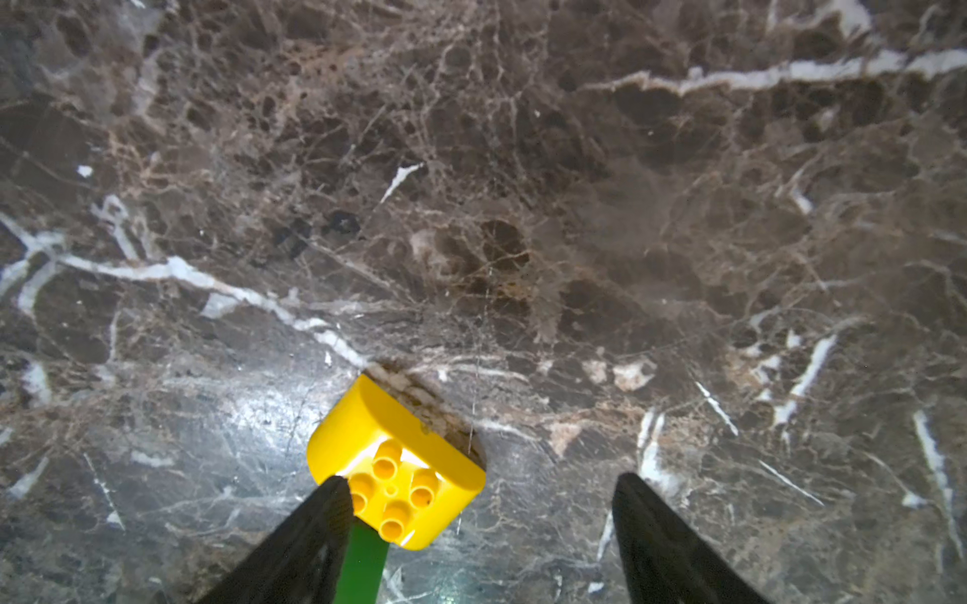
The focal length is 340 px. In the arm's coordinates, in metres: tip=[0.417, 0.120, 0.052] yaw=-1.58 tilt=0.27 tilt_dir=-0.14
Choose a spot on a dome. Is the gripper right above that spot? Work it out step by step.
Dome: at (397, 466)
Where the gripper would land: (480, 416)
Offset right in the image ~ -0.028 m
Offset up in the image ~ -0.006 m
Image right, in the arm's axes = (cos(yaw), sin(yaw)) = (cos(-1.58), sin(-1.58)) = (-0.009, -1.000)
Image up, in the arm's axes = (-sin(yaw), cos(yaw)) = (1.000, -0.009)
Move = offset right * image right + offset up * image up = -0.028 * (-0.009, -1.000) + (-0.006) * (1.000, -0.009) = (-0.006, 0.028) m
New position = tip + move = (0.417, 0.120) + (-0.006, 0.028) = (0.411, 0.148) m
Length of the move = sqrt((-0.006)**2 + 0.028**2) = 0.029 m
Lined up (within 0.02 m)? 0.029 >= 0.02, so no
